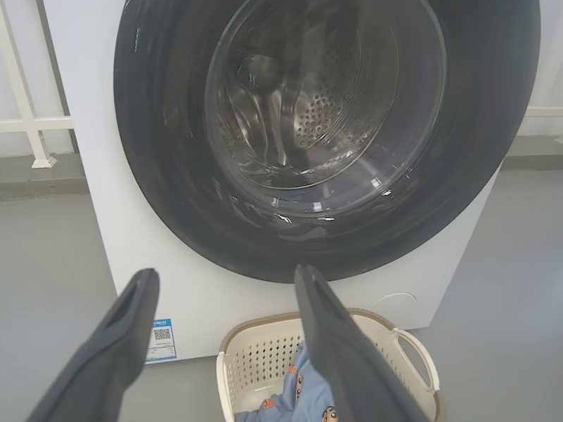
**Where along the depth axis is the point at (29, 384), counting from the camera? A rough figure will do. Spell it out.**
fifty-four centimetres

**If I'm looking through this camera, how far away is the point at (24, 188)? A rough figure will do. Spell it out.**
one hundred six centimetres

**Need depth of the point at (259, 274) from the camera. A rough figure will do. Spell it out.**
forty-nine centimetres

